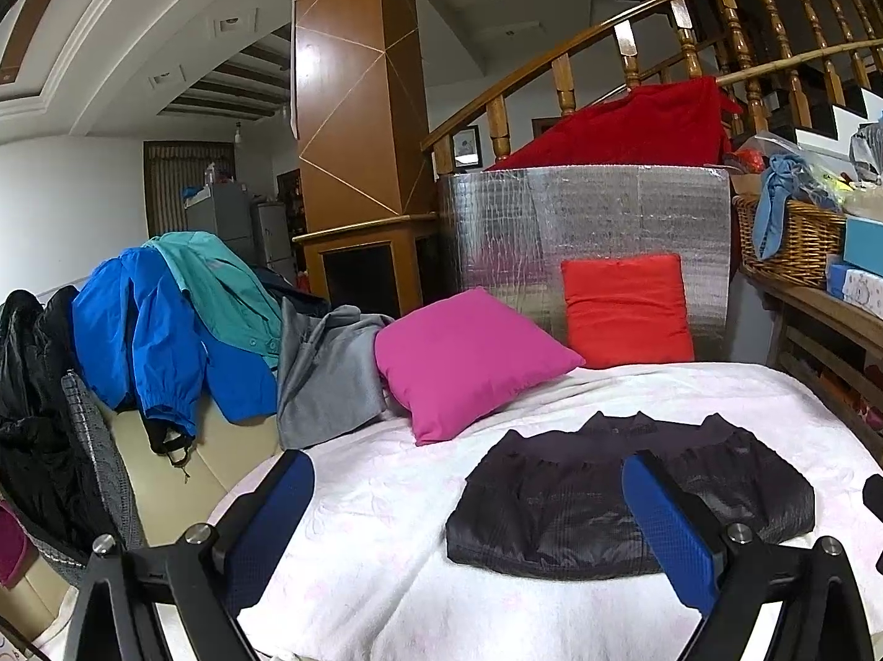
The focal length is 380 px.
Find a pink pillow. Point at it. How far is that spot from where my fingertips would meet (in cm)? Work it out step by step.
Where the fingertips would meet: at (464, 442), depth ≈ 13.1 cm
Pink pillow: at (463, 354), depth ≈ 79.6 cm
Ahead = object depth − fingertip depth = 79.6 − 13.1 = 66.5 cm
Right of the fingertips ≈ -0.3 cm
Down from the fingertips ≈ -1.1 cm
Distance = √(ahead² + right² + down²) = √(66.5² + (-0.3)² + (-1.1)²) = 66.5 cm
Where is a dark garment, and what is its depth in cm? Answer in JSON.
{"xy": [543, 509], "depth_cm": 44.4}
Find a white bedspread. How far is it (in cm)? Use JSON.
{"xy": [367, 592], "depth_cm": 39.9}
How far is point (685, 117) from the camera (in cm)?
93.4
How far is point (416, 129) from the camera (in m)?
1.18
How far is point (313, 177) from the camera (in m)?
1.12
